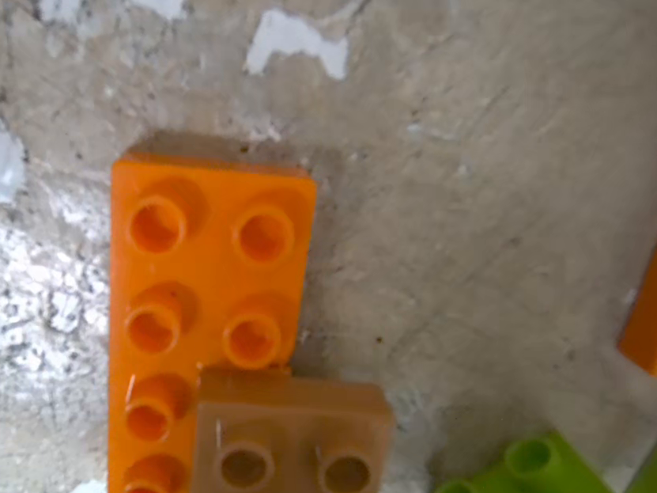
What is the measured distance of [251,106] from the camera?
0.088 meters

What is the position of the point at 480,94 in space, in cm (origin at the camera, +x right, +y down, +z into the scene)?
(2.3, -2.3, 9.5)

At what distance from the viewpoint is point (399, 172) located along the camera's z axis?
0.096 metres

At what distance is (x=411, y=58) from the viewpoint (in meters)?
0.091

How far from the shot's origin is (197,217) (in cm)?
8.1

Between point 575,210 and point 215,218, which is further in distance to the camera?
point 575,210

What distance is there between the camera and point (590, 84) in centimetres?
9.8

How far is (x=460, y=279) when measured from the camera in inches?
4.09

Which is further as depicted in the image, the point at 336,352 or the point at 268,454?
the point at 336,352

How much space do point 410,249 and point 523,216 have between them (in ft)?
0.065

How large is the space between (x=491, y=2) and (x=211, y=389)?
0.232ft

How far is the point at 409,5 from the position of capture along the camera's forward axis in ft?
0.290

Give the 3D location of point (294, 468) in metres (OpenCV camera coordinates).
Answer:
(-0.006, 0.034, 0.086)

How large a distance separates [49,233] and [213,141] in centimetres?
3.3

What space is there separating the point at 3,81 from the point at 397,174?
2.62 inches

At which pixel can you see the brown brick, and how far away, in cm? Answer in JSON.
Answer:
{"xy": [292, 455], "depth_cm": 8.6}

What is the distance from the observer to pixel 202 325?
0.086 m

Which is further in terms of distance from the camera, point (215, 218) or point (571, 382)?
point (571, 382)
